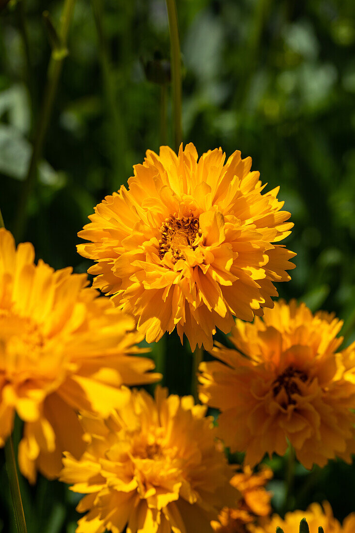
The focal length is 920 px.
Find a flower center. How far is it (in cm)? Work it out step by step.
Location: (178, 235)
Edges: (160, 257), (194, 216)
Size in the image = sqrt((194 - 160)^2 + (257 - 216)^2) = 53 px
True size ≈ 1.4 cm
Depth = focal length * true size / size in the image = 920 * 1.4 / 53 = 24.3 cm
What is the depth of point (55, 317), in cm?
19.4
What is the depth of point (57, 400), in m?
0.195
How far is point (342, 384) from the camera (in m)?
0.246
